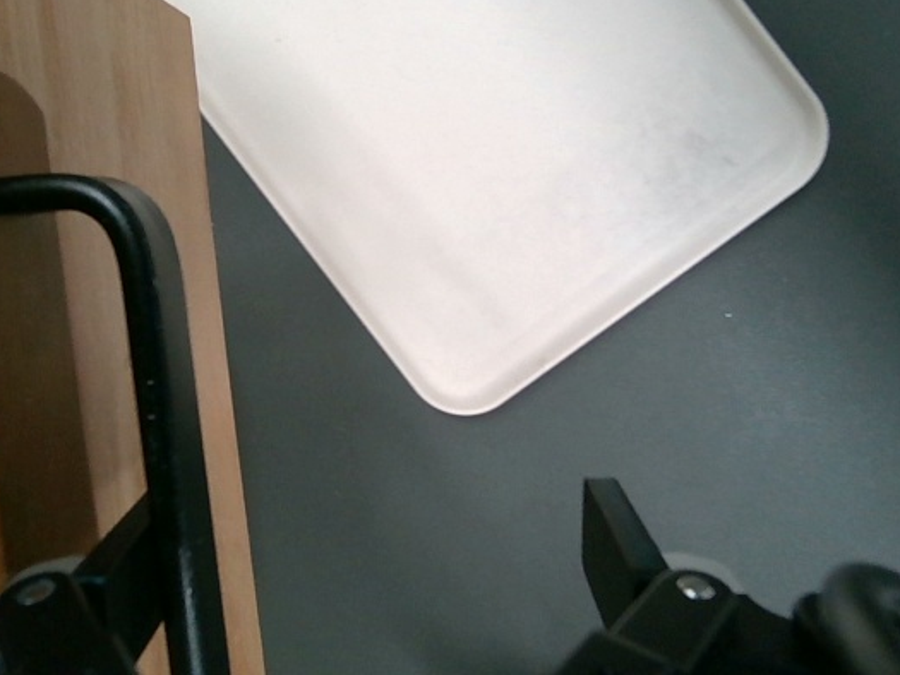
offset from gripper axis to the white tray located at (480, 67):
Right by 4.1 centimetres and up by 13.6 centimetres
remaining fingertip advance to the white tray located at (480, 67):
23.8 centimetres
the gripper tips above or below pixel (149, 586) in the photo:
Above
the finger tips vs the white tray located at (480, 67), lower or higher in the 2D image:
Lower
